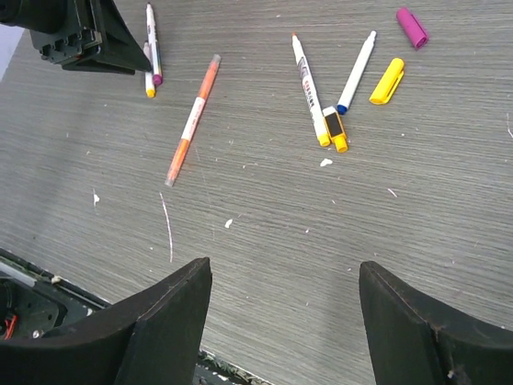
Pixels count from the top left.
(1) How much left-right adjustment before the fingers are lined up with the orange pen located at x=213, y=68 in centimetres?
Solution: Left by 8.1 cm.
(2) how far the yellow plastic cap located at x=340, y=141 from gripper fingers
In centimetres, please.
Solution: About 18.6 cm.
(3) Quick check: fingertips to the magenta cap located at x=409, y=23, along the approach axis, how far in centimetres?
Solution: About 25.0 cm.
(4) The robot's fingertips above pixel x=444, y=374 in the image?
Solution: Yes.
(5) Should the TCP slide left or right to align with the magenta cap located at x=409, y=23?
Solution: Right.
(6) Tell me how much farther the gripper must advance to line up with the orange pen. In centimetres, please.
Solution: About 30.1 cm.
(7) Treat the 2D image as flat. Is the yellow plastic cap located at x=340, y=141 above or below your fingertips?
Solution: Above.
